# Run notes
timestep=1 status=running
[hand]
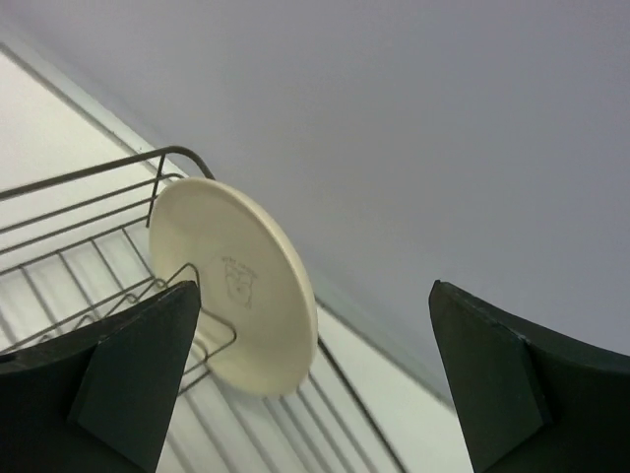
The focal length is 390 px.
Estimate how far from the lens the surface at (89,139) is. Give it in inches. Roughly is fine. about 17 in
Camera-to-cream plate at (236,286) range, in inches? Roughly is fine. about 12 in
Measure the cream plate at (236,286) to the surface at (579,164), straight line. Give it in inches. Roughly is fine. about 11 in
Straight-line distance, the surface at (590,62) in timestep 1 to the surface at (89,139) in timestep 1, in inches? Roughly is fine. about 18 in
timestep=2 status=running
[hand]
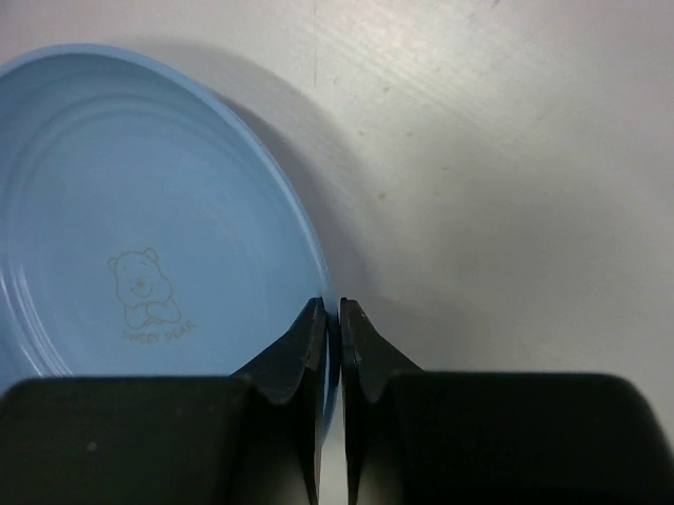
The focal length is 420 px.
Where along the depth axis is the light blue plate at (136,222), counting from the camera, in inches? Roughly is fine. about 7 in
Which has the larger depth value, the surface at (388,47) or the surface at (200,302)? the surface at (200,302)
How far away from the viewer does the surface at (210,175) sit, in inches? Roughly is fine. about 6 in
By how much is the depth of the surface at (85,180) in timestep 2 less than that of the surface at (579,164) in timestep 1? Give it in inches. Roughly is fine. 4 in
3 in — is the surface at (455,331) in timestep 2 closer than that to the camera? no
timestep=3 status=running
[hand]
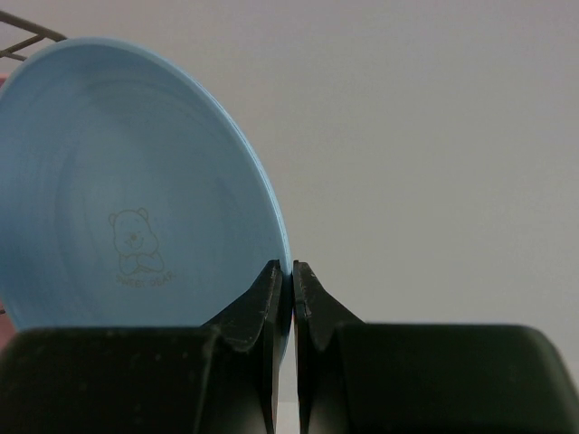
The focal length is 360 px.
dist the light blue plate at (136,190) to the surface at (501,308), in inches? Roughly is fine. about 17 in
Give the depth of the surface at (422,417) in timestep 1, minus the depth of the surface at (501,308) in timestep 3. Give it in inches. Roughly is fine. 3 in
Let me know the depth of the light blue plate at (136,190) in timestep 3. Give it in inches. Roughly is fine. about 7 in
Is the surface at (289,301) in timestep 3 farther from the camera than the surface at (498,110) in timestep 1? no
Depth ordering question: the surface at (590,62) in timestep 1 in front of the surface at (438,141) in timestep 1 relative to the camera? yes
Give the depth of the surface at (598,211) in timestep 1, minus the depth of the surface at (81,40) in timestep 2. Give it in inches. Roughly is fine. 5 in
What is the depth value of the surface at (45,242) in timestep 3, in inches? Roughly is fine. about 8 in
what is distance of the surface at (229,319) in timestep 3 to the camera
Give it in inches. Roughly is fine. about 3 in
